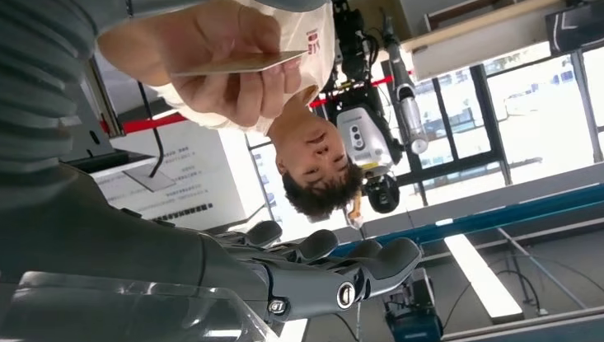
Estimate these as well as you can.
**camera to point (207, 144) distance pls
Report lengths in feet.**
Roughly 16.4 ft

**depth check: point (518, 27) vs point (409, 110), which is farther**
Point (518, 27)

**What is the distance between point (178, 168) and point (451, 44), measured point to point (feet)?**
Roughly 12.6 ft

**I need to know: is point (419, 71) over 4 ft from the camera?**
Yes

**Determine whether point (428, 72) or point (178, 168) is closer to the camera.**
Point (428, 72)

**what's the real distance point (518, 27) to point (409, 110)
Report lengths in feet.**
Roughly 5.2 ft

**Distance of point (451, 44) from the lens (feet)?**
Roughly 8.9 ft

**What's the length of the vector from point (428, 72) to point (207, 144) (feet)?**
Roughly 10.6 ft

